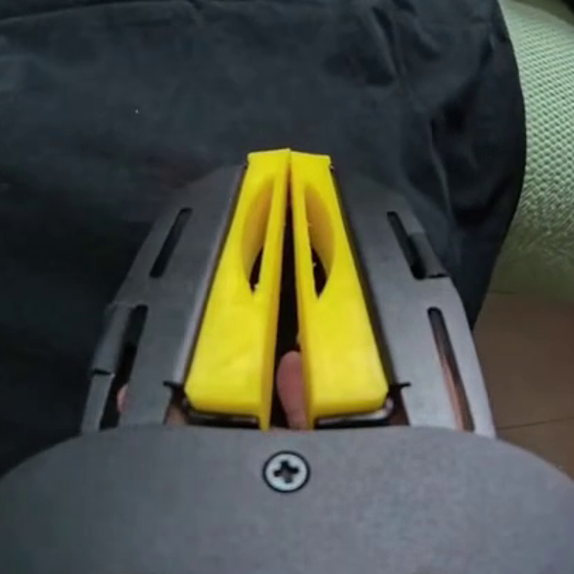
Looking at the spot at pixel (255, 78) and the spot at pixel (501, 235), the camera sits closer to the spot at pixel (255, 78).
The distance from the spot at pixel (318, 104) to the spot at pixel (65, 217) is 0.19 meters.
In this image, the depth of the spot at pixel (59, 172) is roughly 0.23 meters.
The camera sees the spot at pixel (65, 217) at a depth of 0.23 meters.
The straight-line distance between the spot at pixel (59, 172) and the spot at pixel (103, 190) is 0.04 meters.
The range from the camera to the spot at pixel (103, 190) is 0.24 meters.
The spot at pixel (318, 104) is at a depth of 0.26 meters.
